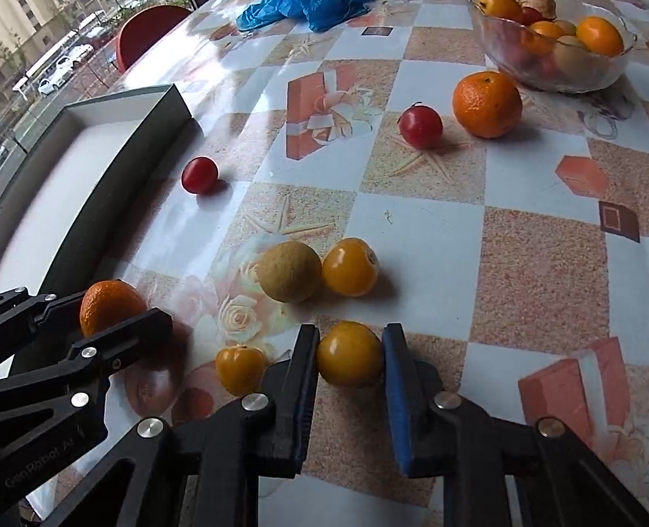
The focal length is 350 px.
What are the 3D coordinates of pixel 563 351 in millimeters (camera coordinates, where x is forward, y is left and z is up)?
(109, -93, -36)

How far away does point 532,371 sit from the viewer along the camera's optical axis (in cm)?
11.0

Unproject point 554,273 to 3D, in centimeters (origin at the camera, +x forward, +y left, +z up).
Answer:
(12.5, -9.7, -0.5)

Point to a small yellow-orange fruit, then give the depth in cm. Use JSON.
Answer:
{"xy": [350, 353], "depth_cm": 10.6}

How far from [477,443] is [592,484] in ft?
0.093

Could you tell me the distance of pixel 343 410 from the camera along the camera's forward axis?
124 mm

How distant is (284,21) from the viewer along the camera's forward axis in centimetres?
31.1

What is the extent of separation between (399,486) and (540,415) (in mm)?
58

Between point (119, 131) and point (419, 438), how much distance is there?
13.55 inches

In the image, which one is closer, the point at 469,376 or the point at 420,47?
the point at 469,376

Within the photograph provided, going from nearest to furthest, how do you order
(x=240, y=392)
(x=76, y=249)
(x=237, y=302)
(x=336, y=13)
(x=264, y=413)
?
(x=264, y=413)
(x=240, y=392)
(x=237, y=302)
(x=76, y=249)
(x=336, y=13)

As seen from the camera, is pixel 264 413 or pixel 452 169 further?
pixel 452 169

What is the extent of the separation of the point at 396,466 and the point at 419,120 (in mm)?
157

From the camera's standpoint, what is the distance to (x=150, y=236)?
19.6 centimetres

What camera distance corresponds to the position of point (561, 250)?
0.128 meters

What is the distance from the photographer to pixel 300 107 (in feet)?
0.714

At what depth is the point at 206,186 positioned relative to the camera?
0.634 ft

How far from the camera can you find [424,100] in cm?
19.4
